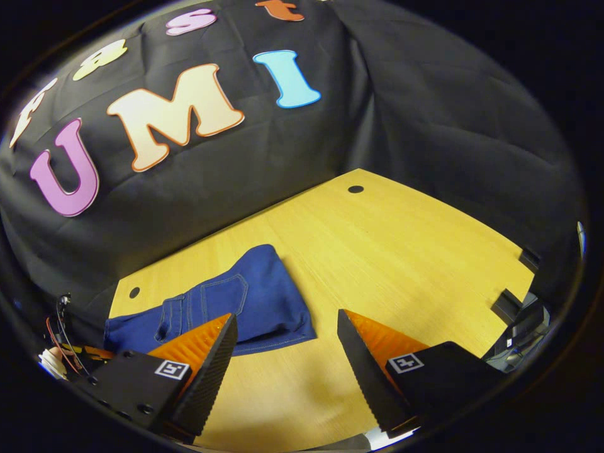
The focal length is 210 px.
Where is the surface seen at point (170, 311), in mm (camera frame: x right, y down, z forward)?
(-306, 229, 364)

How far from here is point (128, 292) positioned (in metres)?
0.469

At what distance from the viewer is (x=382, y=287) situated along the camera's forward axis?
363 mm

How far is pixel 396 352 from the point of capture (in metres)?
0.082

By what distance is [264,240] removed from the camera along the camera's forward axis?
57.7 centimetres

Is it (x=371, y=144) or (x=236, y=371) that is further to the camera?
(x=371, y=144)

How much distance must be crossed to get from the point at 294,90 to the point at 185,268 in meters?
0.739

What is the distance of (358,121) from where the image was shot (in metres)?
0.738

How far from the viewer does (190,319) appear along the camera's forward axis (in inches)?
13.37

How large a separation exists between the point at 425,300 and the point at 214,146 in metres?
0.674

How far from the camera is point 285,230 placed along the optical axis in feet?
1.957

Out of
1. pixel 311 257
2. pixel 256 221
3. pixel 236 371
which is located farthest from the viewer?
pixel 256 221

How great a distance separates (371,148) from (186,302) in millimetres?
940

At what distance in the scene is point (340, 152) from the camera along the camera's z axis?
2.477 ft

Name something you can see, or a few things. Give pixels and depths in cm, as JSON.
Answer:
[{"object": "jeans", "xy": [246, 302], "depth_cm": 35.4}]

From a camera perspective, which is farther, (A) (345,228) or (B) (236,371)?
(A) (345,228)

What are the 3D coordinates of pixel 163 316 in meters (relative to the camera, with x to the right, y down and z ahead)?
(-0.329, 0.246, 0.356)

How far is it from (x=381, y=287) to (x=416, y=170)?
71.2 cm
